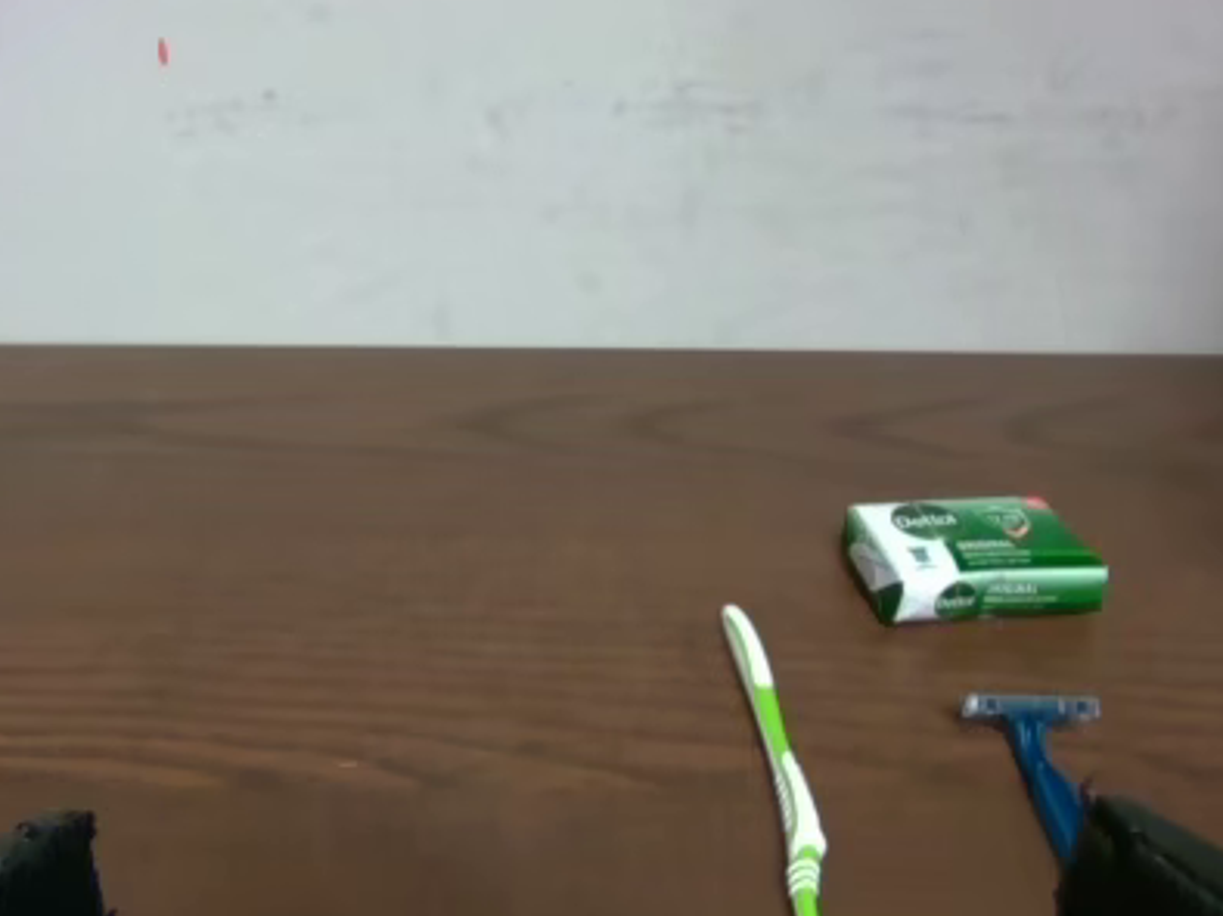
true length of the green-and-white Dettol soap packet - 0.092 metres
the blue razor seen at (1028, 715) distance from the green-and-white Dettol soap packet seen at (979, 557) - 0.069 metres
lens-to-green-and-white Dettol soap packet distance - 0.385 metres
